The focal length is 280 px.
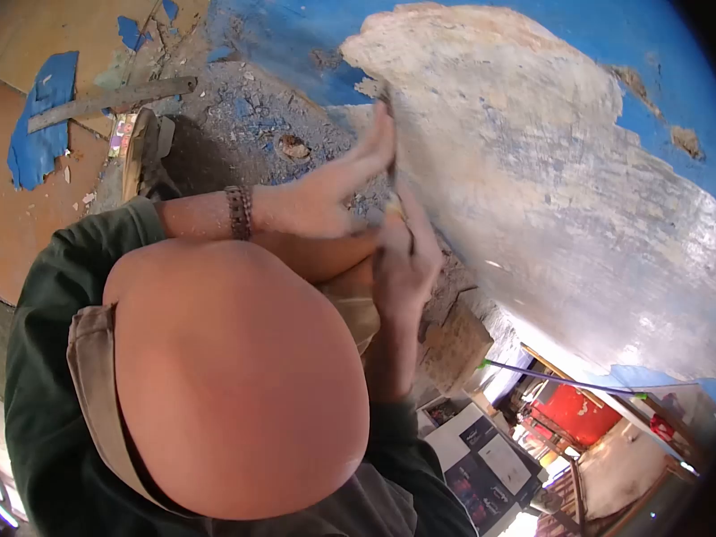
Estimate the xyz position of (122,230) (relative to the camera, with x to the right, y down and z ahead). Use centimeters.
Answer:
(-17.4, -2.7, 14.8)

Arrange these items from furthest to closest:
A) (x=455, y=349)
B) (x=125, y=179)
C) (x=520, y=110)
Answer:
(x=455, y=349)
(x=125, y=179)
(x=520, y=110)

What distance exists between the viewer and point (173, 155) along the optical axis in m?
0.319

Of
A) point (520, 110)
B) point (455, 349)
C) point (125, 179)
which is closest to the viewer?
point (520, 110)

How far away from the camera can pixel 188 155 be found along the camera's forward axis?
33.2 cm

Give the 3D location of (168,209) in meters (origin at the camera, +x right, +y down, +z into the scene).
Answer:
(-0.153, -0.048, 0.182)

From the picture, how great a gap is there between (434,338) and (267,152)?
0.881 m

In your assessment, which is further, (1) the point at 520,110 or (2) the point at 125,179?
(2) the point at 125,179

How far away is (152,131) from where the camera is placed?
25.1cm

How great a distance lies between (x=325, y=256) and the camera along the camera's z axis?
1.320 ft

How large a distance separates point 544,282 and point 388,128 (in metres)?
0.448

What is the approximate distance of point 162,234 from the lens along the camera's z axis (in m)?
0.170

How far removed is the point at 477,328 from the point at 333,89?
0.864m

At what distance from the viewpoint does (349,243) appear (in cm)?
40.5

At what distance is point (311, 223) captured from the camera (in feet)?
0.746

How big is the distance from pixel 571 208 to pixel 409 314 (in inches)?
8.12

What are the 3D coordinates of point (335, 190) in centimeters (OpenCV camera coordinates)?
(-1.9, -6.8, 23.6)

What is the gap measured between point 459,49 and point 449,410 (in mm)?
1638

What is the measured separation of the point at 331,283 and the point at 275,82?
0.337m

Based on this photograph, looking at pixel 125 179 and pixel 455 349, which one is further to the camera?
pixel 455 349

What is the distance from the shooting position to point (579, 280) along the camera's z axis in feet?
1.101

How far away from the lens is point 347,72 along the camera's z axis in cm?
24.5
